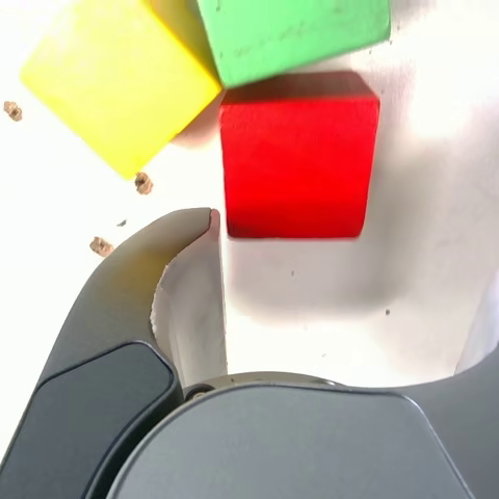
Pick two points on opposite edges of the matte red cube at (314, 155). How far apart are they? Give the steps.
Physical span ≈ 3.8 cm
Edges: (224, 155), (373, 155)
Span in the image = 373 − 224 = 149 px
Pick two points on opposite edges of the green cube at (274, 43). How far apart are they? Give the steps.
Physical span ≈ 3.7 cm
Edges: (210, 43), (372, 43)
Span in the image = 372 − 210 = 162 px
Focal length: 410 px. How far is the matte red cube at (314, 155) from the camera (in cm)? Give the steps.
Depth = focal length × physical span ÷ span in the image = 410 × 3.8 ÷ 149 = 10.5 cm
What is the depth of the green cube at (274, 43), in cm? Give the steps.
Depth = focal length × physical span ÷ span in the image = 410 × 3.7 ÷ 162 = 9.4 cm
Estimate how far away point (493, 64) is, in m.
0.124
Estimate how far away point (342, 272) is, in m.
0.173
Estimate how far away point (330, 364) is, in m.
0.204
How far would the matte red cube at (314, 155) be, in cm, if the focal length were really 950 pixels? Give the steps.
Depth = focal length × physical span ÷ span in the image = 950 × 3.8 ÷ 149 = 24.2 cm
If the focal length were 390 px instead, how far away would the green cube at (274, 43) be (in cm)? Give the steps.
Depth = focal length × physical span ÷ span in the image = 390 × 3.7 ÷ 162 = 8.9 cm
